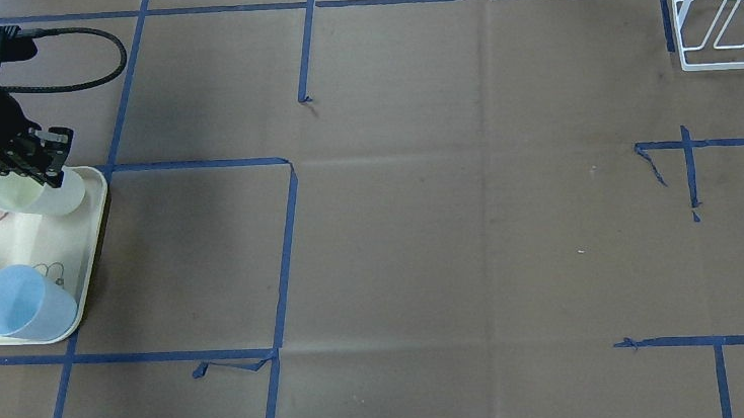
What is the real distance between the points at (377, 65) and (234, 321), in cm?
37.0
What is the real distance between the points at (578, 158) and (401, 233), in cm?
23.4
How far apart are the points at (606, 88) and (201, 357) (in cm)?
58.5
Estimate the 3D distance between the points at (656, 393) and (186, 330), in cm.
53.0
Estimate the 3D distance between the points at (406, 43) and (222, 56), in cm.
25.4
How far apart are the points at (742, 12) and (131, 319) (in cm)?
85.7
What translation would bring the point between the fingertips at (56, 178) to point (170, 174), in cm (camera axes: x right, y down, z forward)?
9.6, -0.3, 8.4
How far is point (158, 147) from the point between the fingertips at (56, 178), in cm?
12.8
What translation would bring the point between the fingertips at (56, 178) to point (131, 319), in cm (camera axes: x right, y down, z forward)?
8.3, 16.4, 0.8
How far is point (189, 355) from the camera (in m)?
0.800
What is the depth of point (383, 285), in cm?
82.2
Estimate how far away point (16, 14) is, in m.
1.020
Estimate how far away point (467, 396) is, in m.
0.767
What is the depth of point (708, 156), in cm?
86.5
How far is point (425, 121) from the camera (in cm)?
90.6
